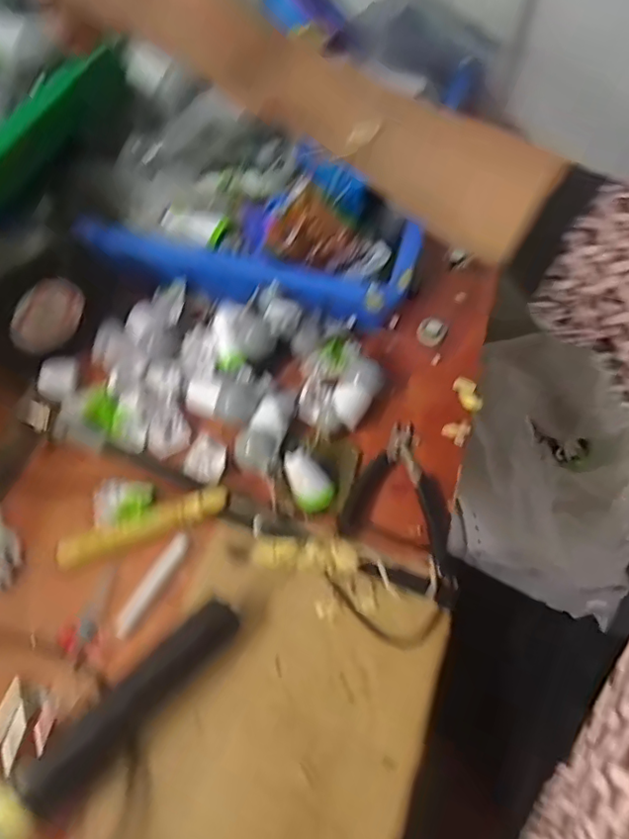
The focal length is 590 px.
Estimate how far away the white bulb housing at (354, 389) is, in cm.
50.5
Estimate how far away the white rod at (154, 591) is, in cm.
44.9
